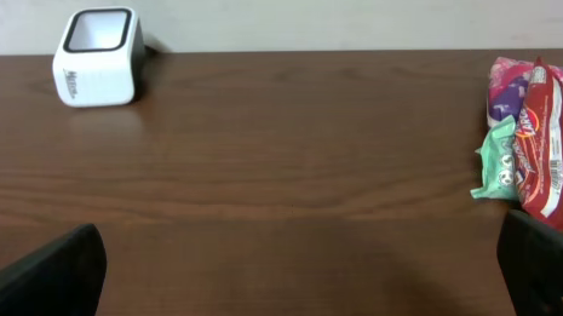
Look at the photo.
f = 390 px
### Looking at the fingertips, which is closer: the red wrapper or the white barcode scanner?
the red wrapper

